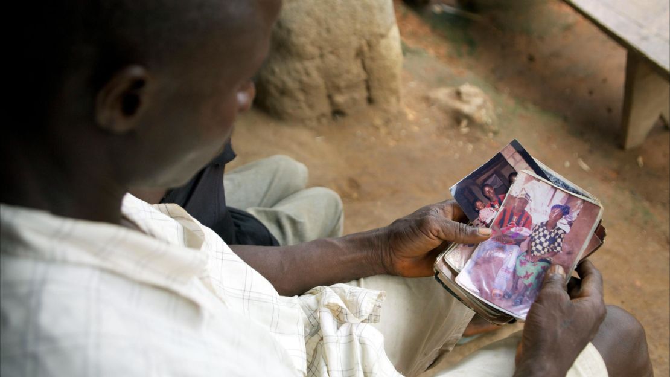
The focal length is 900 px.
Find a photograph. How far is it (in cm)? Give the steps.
Location: (529, 243)
Opposite edges: (480, 297), (573, 194)
Span in the image = sqrt((573 - 480)**2 + (297 - 194)**2) = 139 px
Physical span ~ 13.5 cm
Depth = focal length * physical span / span in the image = 900 * 13.5 / 139 = 87.4 cm
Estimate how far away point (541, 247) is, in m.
0.873
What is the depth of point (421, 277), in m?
0.900
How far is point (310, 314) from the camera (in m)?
0.815
